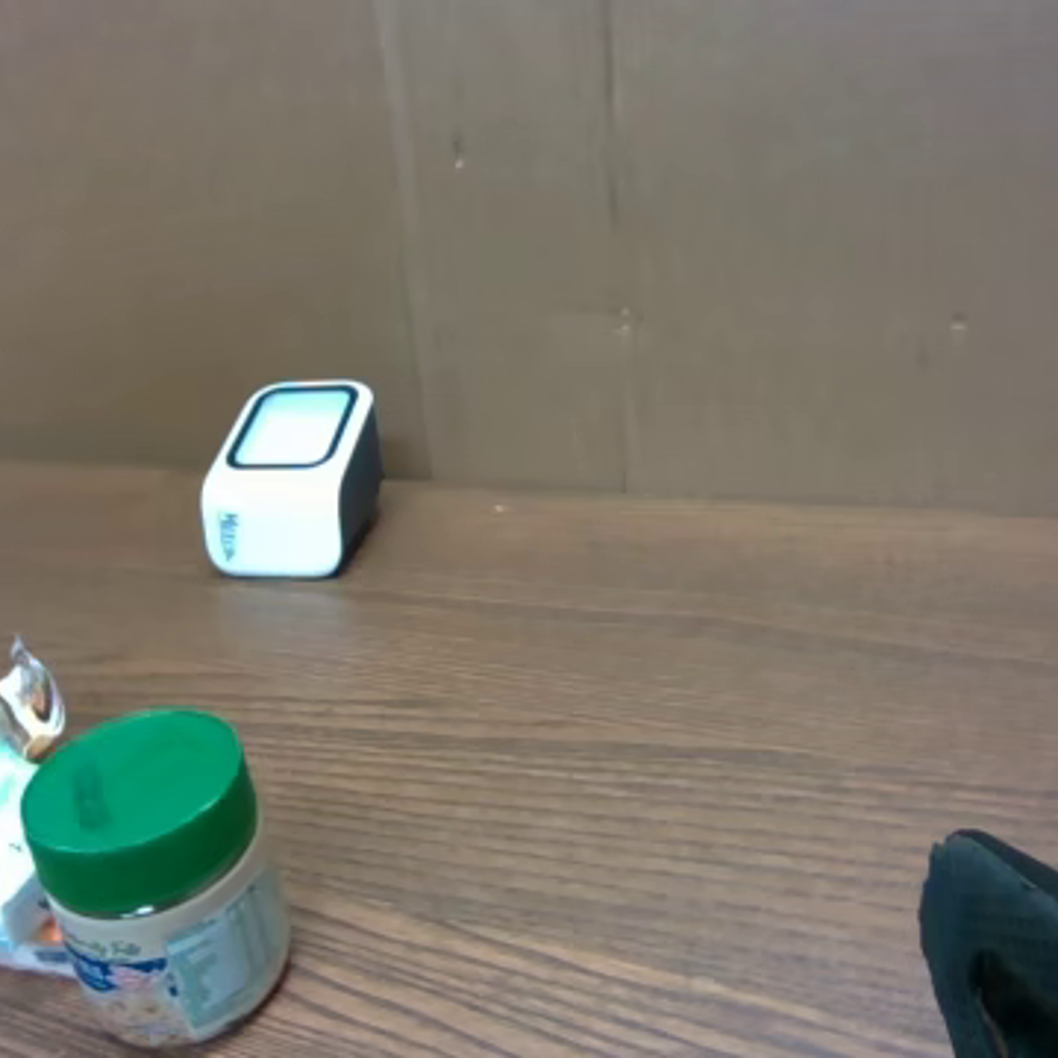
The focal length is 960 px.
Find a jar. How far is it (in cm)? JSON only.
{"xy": [142, 821], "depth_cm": 26.6}
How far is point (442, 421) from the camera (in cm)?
68.8
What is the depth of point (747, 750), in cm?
39.4
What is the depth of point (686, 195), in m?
0.56
